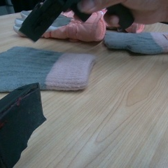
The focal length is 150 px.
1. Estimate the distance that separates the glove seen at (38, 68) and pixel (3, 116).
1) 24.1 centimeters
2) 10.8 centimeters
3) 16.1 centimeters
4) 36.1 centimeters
3) 16.1 centimeters
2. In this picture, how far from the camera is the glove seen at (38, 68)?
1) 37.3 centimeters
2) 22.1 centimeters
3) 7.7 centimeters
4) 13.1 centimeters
2) 22.1 centimeters
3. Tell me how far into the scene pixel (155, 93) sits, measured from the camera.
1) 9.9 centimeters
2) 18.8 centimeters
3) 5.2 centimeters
2) 18.8 centimeters
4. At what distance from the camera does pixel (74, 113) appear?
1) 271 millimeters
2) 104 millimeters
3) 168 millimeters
3) 168 millimeters
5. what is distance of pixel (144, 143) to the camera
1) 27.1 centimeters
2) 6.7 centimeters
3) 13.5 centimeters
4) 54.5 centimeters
3) 13.5 centimeters
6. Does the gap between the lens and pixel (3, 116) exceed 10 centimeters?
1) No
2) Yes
1) No
